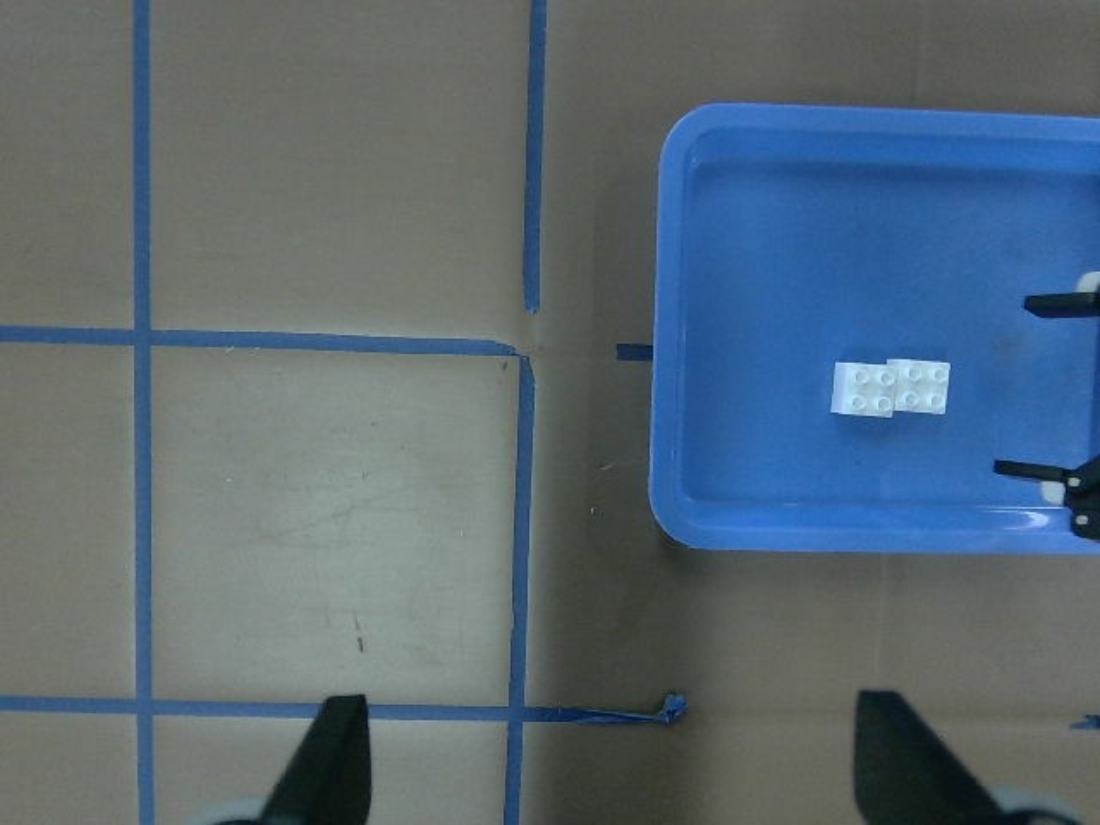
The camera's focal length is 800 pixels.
the depth at the white block at (861,387) (centimetres)? Roughly is fine.
=> 49 centimeters
Can I get the width of the white block at (861,387) (centimetres)? Roughly is fine.
=> 4 centimeters
